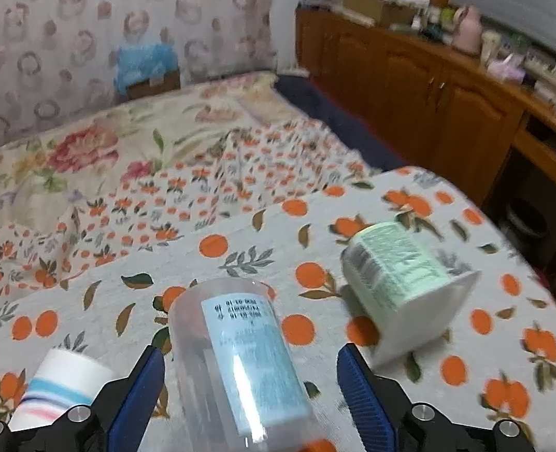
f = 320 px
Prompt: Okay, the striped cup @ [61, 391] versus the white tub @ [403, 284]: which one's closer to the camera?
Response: Pretty sure it's the striped cup.

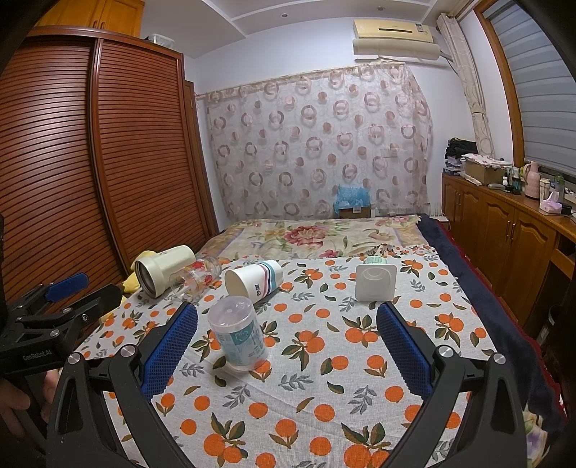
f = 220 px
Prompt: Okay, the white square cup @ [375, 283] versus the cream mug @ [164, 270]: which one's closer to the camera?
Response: Pretty sure it's the white square cup.

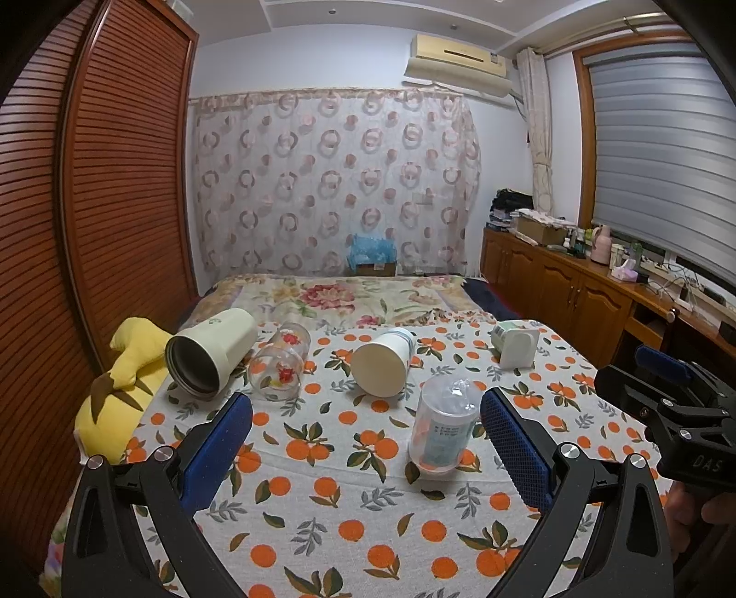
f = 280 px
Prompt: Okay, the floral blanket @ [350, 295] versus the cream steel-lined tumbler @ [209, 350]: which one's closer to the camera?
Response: Pretty sure it's the cream steel-lined tumbler.

